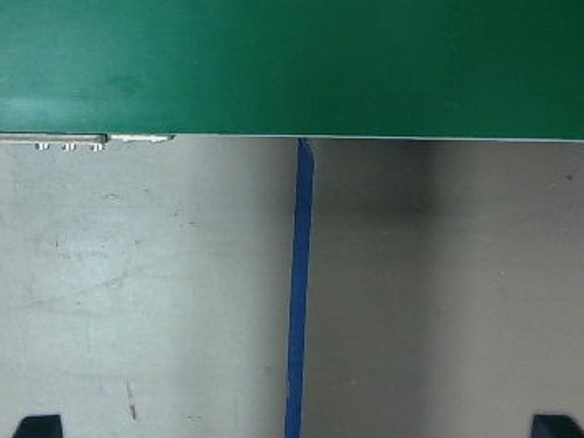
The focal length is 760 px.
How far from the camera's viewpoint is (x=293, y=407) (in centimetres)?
49.7

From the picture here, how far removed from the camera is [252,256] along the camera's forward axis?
47.4 cm

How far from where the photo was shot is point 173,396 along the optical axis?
49.1cm

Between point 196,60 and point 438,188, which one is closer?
point 196,60

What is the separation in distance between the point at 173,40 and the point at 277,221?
141 millimetres

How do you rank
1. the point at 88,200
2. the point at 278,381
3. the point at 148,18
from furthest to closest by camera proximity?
the point at 278,381 → the point at 88,200 → the point at 148,18

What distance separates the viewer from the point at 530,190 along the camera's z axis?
1.557ft

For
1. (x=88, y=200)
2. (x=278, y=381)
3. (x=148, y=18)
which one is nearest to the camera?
(x=148, y=18)

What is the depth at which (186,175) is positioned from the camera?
460 mm

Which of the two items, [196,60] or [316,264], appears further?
[316,264]

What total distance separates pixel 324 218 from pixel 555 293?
0.152 metres

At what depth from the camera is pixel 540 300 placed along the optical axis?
1.611 feet

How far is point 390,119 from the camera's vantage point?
1.278 ft

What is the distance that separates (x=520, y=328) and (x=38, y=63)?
1.083 ft

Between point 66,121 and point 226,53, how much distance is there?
0.289 feet

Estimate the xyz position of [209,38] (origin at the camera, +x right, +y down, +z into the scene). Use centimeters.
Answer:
(-4.1, -9.0, 37.5)

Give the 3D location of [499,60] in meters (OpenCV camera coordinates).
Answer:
(0.105, -0.080, 0.387)

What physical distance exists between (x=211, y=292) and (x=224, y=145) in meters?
0.092

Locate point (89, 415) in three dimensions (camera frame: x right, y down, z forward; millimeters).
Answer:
(-129, 125, 491)

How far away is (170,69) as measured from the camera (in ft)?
1.237

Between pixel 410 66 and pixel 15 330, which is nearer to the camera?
pixel 410 66

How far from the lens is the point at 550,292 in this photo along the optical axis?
0.490 meters

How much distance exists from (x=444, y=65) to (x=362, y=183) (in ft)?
0.344
